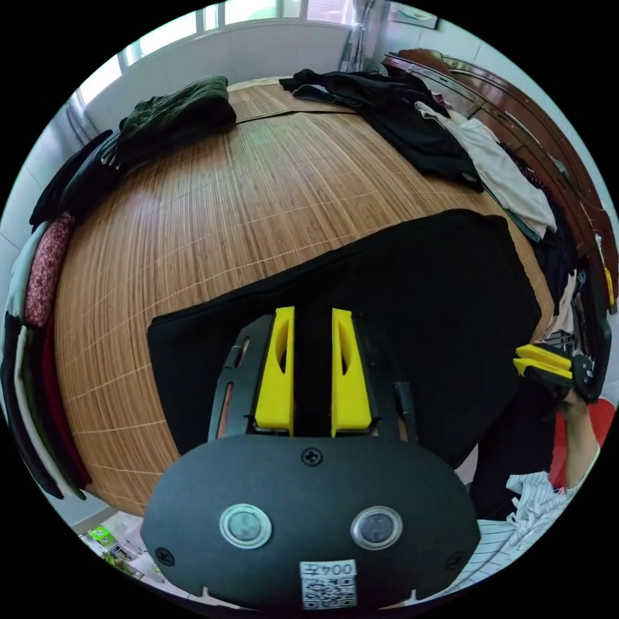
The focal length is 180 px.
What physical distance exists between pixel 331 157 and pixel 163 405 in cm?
44.6

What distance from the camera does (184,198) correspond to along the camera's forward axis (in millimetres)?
219

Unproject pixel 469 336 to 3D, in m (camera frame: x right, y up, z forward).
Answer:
(0.202, -0.026, 0.180)

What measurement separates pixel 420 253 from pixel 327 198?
15.2cm

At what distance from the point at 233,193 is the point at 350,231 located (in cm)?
18.6

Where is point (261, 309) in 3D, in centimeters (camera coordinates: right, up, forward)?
(-4.9, 0.6, 17.2)

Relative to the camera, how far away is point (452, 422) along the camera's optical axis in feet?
0.51

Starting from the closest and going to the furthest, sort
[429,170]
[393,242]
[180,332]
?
1. [180,332]
2. [393,242]
3. [429,170]

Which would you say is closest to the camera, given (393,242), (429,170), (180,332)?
(180,332)

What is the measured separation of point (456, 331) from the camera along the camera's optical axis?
17.9cm

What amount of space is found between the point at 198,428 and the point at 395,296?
24.0 cm

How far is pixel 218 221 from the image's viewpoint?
0.21 m

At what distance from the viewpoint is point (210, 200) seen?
0.22 meters

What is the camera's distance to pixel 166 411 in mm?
133

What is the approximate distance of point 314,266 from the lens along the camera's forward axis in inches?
7.12

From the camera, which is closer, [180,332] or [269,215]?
[180,332]

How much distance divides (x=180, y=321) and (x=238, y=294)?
0.212ft

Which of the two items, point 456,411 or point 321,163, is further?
point 321,163

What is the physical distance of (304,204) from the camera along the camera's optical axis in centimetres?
22.7

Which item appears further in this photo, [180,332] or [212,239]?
[212,239]

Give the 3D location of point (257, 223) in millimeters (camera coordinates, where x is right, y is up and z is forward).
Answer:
(-71, 121, 214)

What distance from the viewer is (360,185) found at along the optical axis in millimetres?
245

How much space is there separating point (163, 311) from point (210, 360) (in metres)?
0.10
